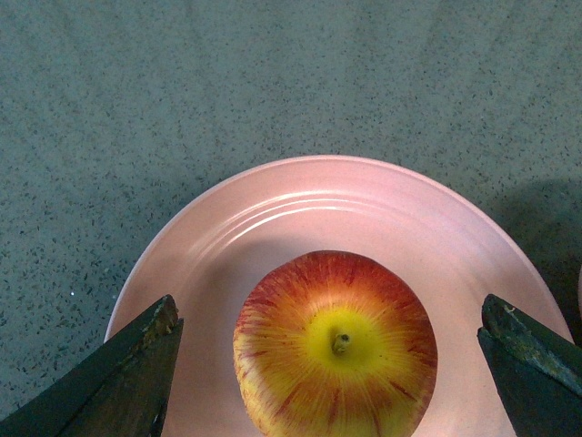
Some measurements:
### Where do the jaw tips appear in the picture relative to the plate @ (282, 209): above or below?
Below.

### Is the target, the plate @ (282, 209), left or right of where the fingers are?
left

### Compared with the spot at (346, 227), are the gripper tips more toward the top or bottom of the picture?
Bottom.

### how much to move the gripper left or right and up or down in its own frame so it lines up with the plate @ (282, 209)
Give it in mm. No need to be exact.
13 to the left, 22 down

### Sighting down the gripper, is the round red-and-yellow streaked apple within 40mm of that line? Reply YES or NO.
YES.

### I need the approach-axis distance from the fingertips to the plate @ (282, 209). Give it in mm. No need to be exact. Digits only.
97

